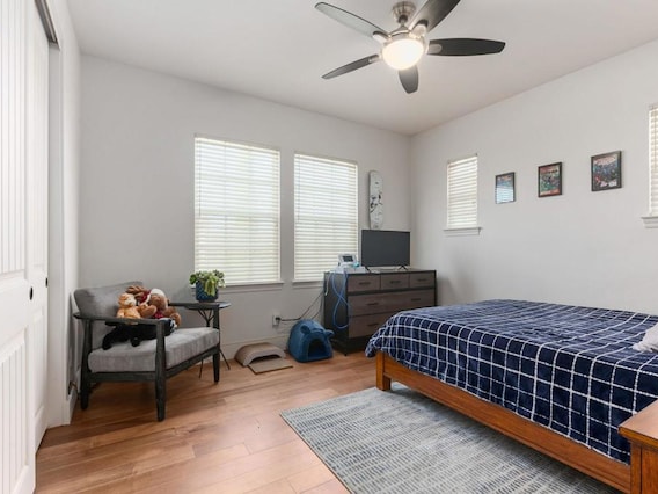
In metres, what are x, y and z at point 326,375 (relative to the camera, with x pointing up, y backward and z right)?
(-1.11, -3.07, -0.02)

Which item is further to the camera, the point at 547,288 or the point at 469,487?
the point at 547,288

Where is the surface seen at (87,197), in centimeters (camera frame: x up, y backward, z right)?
(39, -287, -193)

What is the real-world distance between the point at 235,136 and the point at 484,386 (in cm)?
304

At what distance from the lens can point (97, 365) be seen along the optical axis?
2.30 meters

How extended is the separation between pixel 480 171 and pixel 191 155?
2.99 metres

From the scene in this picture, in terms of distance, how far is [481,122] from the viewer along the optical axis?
3.83 metres

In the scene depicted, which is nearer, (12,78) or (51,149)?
(12,78)

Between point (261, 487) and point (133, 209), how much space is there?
2424mm

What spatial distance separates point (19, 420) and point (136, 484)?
0.60 meters

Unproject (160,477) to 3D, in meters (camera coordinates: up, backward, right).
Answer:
(-1.10, -1.71, -0.81)

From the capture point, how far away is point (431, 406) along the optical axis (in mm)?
2417

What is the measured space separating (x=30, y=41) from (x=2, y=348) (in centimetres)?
129

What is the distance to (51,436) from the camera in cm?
207

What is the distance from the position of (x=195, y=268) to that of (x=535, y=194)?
331 centimetres

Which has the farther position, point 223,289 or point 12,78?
point 223,289

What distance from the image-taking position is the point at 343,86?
10.9ft

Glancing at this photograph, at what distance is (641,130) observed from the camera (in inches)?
103

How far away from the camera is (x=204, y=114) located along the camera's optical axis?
337cm

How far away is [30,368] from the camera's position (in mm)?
1565

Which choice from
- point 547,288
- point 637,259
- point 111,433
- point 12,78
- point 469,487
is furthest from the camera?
point 547,288

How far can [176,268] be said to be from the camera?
3.25 meters

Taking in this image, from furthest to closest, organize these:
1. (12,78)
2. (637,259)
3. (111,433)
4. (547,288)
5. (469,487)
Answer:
1. (547,288)
2. (637,259)
3. (111,433)
4. (469,487)
5. (12,78)
